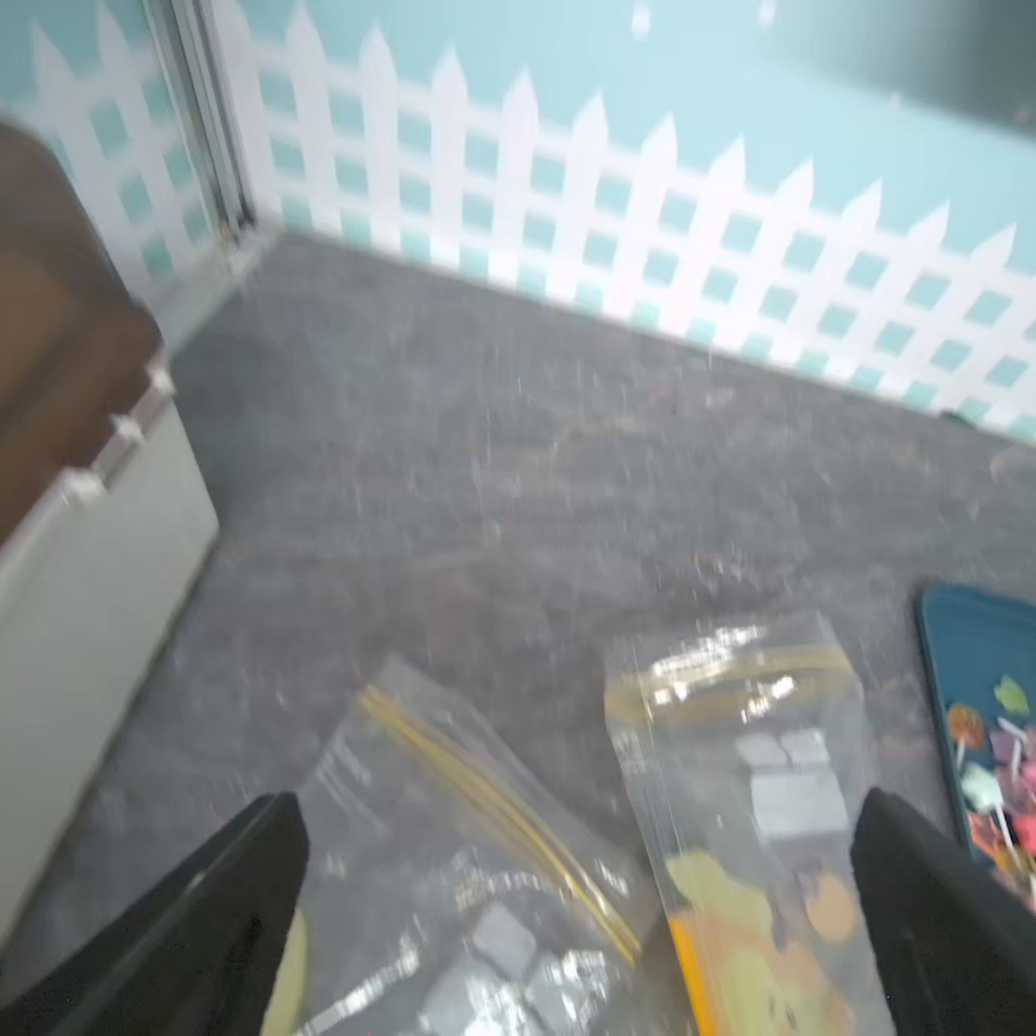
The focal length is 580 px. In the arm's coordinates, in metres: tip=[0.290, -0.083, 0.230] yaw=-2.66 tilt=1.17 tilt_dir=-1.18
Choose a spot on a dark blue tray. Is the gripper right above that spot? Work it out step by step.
Dark blue tray: at (982, 637)
Where the gripper would land: (469, 944)
Gap right in the picture ~ 0.352 m
Gap up in the picture ~ 0.174 m
Picture right, in the arm's axes = (cos(yaw), sin(yaw)) = (cos(-2.66), sin(-2.66)) = (-0.886, -0.463)
Picture up, in the arm's axes = (-sin(yaw), cos(yaw)) = (0.463, -0.886)
Move = gap right * picture right + gap up * picture up = 0.352 * (-0.886, -0.463) + 0.174 * (0.463, -0.886) = (-0.231, -0.317) m
Target = tip + move = (0.290, -0.083) + (-0.231, -0.317) = (0.059, -0.400) m
Distance to move = sqrt((-0.231)**2 + (-0.317)**2) = 0.392 m
Lined up (within 0.02 m)? 0.392 >= 0.02, so no
